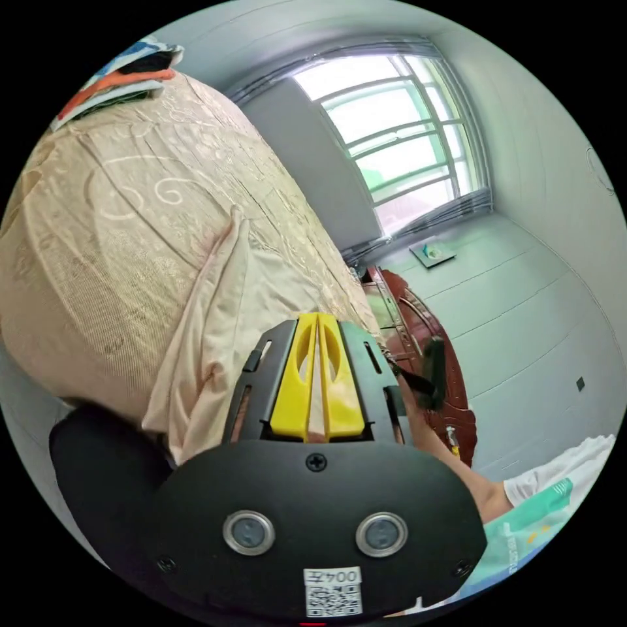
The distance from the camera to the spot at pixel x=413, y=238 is 276.6 cm.
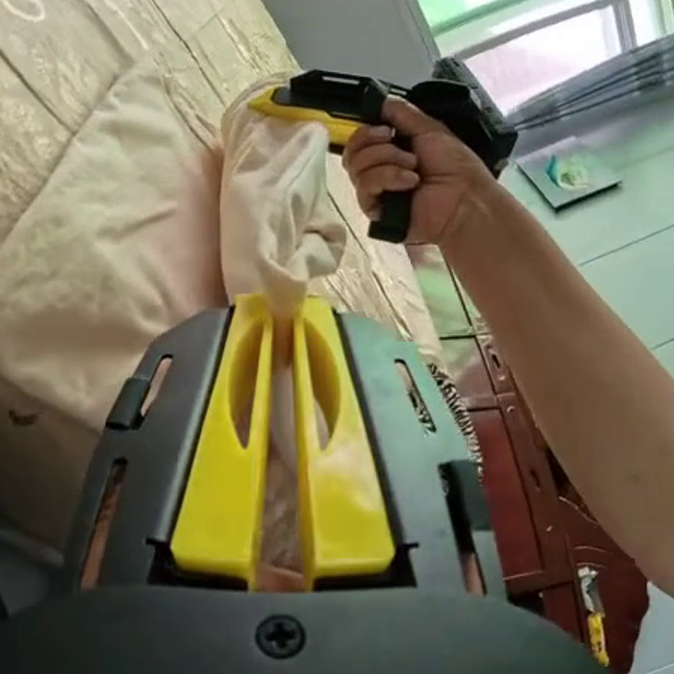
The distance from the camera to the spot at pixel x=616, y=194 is 239.7 cm.
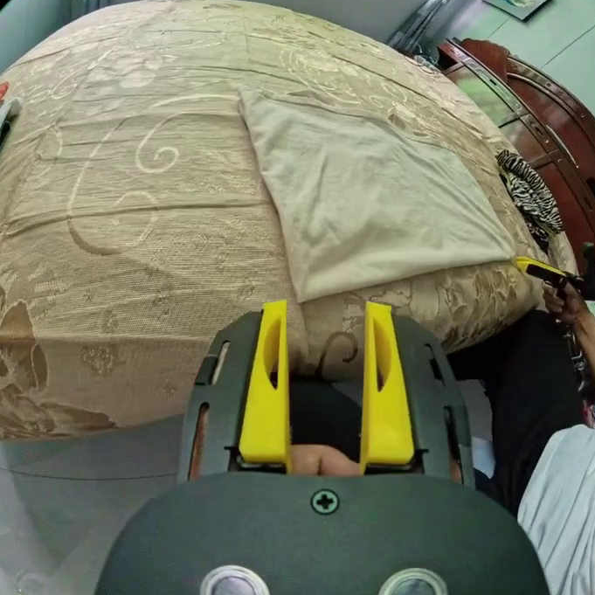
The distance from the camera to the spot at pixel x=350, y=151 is 41.7 cm.
